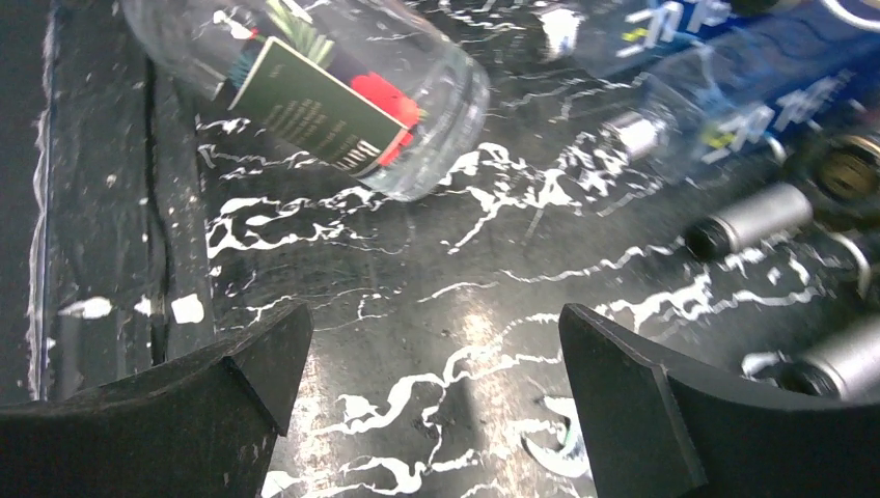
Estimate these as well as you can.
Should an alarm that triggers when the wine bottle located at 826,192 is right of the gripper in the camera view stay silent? no
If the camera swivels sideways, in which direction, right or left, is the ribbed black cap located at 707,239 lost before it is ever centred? left
